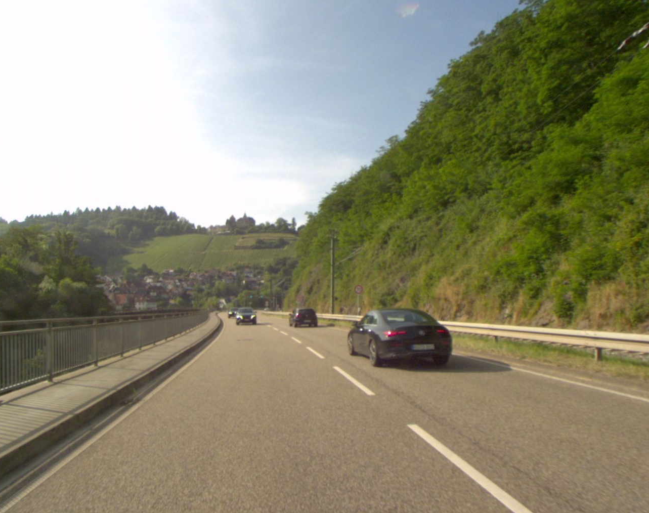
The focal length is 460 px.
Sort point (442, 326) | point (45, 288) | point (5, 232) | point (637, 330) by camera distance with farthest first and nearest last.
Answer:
point (5, 232) > point (45, 288) > point (637, 330) > point (442, 326)

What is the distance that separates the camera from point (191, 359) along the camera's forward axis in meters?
14.4

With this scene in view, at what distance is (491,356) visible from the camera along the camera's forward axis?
41.5 feet

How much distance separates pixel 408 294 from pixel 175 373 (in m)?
36.7

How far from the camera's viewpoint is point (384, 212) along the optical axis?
7151 centimetres

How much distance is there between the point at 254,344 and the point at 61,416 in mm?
14034

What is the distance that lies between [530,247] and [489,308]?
5.97 m

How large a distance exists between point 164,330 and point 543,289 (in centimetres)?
2061

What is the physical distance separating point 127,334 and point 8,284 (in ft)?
147

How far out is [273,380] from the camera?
33.3 feet

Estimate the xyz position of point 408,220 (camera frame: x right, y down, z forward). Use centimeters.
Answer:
(937, -399, 5729)

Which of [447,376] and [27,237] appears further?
[27,237]

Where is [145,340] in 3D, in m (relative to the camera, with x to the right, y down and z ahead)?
(-6.44, 3.00, 15.51)

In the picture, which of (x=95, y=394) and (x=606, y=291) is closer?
(x=95, y=394)

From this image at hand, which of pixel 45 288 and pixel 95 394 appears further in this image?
pixel 45 288

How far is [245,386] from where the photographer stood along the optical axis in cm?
937

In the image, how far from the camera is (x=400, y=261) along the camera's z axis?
175 ft

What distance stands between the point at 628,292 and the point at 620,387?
47.0 ft

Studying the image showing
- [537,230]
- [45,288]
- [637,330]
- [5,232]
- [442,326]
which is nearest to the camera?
[442,326]

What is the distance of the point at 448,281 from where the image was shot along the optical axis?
38140mm

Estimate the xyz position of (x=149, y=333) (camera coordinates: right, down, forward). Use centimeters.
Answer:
(-652, 282, 1604)

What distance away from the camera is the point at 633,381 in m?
8.33

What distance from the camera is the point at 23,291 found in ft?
160
